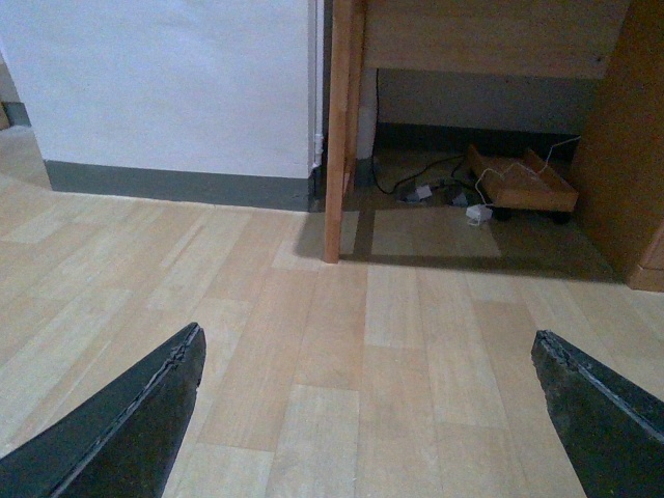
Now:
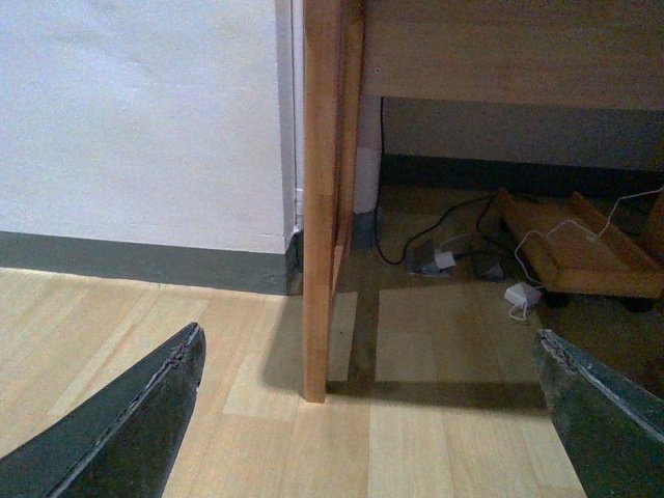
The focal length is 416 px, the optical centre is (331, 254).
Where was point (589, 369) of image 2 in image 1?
on the gripper
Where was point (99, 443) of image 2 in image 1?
on the gripper
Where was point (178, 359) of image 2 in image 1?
on the gripper
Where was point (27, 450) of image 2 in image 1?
on the gripper
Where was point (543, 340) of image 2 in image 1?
on the gripper
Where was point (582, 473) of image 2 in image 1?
on the gripper
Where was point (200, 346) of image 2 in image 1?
on the gripper
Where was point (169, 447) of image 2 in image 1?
on the gripper
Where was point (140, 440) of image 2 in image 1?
on the gripper
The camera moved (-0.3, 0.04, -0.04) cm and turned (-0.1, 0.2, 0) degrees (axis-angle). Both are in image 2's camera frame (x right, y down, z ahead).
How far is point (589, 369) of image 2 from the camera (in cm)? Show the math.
In image 1: it moves with the camera, so can't triangulate
Depth by eye ≈ 8.3 cm
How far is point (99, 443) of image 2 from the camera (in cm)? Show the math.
In image 1: it moves with the camera, so can't triangulate
Depth by eye ≈ 6.4 cm
